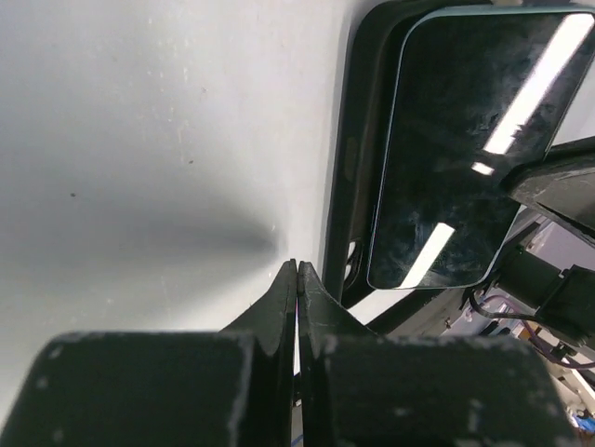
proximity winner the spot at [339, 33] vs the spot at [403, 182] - the spot at [339, 33]
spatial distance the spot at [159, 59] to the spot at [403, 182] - 10.6cm
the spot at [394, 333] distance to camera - 33.8cm
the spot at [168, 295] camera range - 12.7cm
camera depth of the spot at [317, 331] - 7.9cm
